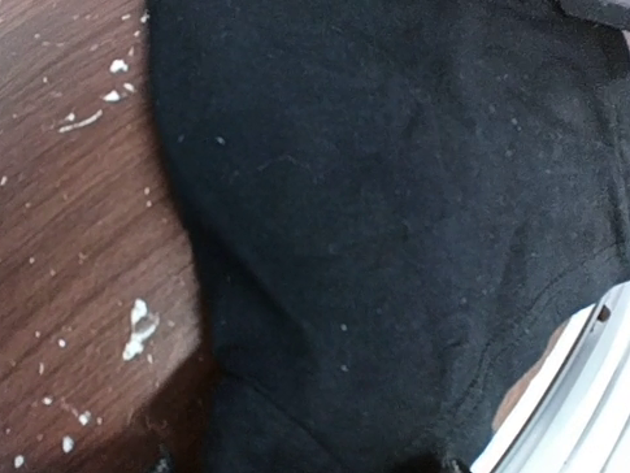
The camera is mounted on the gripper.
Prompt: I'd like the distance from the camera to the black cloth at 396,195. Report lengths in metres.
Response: I'd estimate 0.119 metres.

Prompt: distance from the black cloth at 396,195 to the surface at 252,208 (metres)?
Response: ~0.040 metres

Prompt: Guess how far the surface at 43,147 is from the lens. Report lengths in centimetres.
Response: 9.6 centimetres, roughly.

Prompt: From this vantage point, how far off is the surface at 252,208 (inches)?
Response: 4.3 inches.

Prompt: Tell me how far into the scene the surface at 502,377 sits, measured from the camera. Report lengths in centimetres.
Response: Somewhere near 13.0 centimetres.

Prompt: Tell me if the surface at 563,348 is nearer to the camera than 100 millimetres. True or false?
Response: false

